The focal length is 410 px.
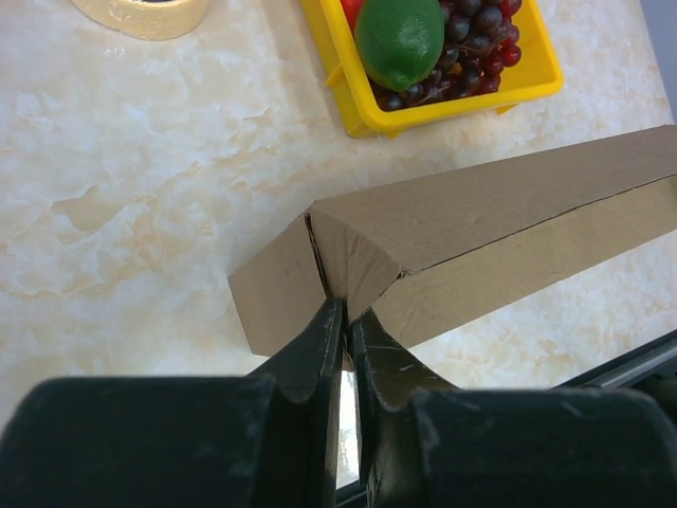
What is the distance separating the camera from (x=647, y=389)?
472 millimetres

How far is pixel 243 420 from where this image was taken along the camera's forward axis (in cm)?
3.4

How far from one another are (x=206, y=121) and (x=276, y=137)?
0.057 meters

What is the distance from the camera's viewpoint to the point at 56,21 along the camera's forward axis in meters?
0.290

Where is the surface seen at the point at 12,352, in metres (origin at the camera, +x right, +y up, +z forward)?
(-0.205, -0.061, 0.252)

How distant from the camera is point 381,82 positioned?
311mm

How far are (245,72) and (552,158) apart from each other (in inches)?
9.84

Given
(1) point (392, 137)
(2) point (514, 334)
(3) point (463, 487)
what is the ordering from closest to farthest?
(3) point (463, 487)
(1) point (392, 137)
(2) point (514, 334)

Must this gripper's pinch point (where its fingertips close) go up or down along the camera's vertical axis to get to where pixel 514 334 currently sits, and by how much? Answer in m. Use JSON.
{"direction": "down", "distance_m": 0.064}

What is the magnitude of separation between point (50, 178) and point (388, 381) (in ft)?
0.969

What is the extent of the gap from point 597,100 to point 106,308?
62.0cm

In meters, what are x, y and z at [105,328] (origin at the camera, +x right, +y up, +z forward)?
(-0.160, -0.050, 0.275)

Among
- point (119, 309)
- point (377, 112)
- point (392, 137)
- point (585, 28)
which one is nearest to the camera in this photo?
point (119, 309)

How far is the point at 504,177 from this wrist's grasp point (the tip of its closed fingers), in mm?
108

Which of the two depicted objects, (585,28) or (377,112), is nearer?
(377,112)

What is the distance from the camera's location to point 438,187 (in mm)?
183

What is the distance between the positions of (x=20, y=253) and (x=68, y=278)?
0.103ft

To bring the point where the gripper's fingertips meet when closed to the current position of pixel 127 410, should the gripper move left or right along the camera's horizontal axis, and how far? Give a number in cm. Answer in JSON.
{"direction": "left", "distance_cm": 1.8}

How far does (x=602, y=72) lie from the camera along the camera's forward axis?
0.564m

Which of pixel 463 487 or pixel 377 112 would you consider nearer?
pixel 463 487

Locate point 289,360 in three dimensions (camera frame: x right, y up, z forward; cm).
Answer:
(-1.2, -2.3, 8.9)

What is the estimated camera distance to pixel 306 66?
369mm

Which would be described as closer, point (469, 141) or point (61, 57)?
point (61, 57)

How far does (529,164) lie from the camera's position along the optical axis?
0.712 feet

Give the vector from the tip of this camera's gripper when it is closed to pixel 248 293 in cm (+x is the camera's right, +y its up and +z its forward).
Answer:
(-6.3, -0.6, 12.1)

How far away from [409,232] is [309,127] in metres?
0.246

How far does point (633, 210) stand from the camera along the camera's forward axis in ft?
0.676
